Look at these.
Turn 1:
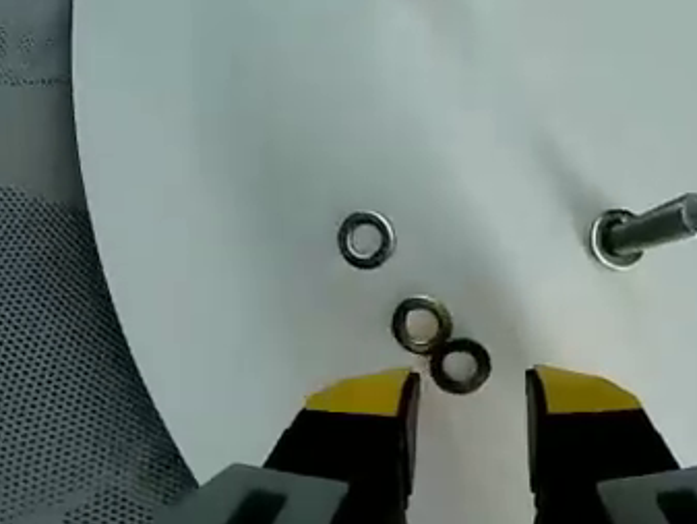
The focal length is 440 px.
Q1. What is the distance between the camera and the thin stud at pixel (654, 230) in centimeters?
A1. ~8.3 centimetres

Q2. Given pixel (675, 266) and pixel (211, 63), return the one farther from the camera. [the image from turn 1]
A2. Pixel (211, 63)

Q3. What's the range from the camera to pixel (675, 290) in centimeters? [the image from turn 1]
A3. ~11.9 centimetres

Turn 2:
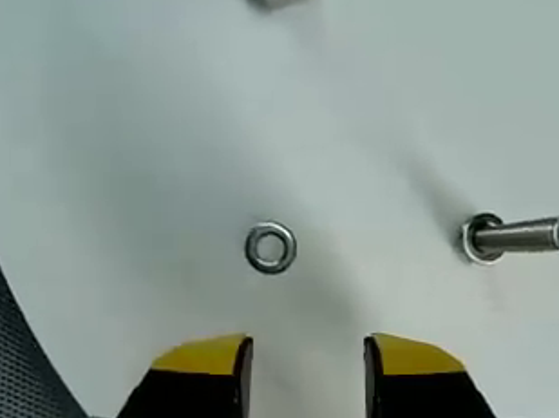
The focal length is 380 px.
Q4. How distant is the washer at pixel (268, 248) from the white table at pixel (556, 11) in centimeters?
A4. ~19.6 centimetres

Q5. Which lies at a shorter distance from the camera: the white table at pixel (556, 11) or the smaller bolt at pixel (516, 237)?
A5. The smaller bolt

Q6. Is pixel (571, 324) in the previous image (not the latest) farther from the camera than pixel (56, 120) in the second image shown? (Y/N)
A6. N

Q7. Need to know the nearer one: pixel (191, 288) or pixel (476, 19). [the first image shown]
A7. Pixel (476, 19)

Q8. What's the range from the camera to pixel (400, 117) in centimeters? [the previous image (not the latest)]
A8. ~14.9 centimetres

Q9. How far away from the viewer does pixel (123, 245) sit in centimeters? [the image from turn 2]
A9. ~15.0 centimetres

